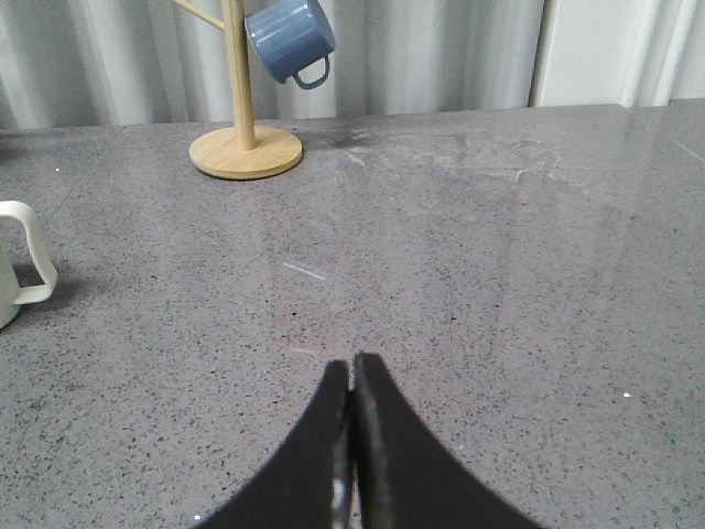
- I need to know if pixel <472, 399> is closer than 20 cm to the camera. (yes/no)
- no
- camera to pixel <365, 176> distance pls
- 58.3 cm
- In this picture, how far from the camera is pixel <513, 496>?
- 27.1 cm
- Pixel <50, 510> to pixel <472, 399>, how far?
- 23.0 cm
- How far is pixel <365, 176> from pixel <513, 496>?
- 37.7 cm
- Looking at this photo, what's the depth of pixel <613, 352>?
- 35.5 cm
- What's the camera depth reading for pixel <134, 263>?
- 45.0 cm
